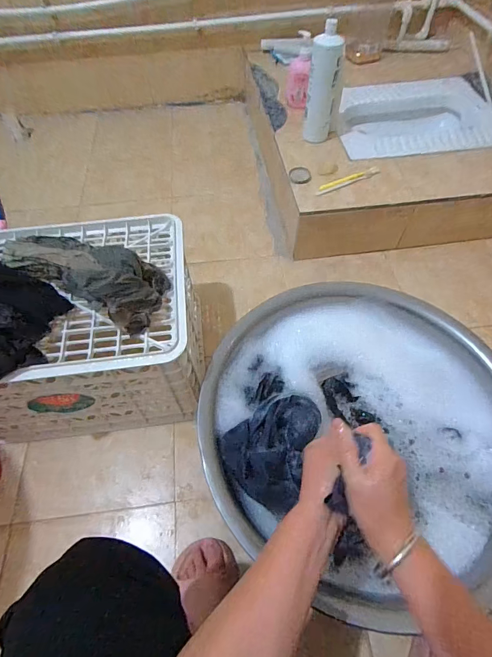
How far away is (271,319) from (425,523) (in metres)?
0.425

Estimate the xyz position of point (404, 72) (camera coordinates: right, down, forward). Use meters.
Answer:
(0.628, -1.011, 1.382)

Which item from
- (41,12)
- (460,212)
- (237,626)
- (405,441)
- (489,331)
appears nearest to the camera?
(237,626)

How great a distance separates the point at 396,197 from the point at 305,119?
0.344 meters

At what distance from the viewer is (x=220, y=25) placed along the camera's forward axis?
1.366 m

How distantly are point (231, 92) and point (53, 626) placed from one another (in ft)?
5.757

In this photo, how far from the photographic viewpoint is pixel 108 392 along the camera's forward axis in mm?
637

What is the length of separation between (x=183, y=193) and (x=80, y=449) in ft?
2.764

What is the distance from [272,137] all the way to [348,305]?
2.178 ft

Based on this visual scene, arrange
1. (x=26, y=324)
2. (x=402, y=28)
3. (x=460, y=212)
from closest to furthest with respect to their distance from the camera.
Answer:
(x=26, y=324), (x=460, y=212), (x=402, y=28)

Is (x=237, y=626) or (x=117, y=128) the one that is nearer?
(x=237, y=626)

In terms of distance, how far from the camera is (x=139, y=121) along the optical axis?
1.413 metres

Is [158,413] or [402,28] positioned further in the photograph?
[402,28]

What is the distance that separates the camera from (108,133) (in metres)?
1.363

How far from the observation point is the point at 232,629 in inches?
10.56

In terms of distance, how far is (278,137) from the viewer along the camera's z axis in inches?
41.42

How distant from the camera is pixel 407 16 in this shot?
1367 millimetres

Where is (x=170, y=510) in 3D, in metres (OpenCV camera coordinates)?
(-0.141, 0.342, 0.655)

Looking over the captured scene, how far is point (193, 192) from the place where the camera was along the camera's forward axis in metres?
1.173

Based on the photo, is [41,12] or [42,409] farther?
[41,12]

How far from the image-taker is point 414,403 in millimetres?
644

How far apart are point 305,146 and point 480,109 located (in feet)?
2.069

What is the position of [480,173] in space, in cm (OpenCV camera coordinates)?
(63.6, -42.0, 94.6)
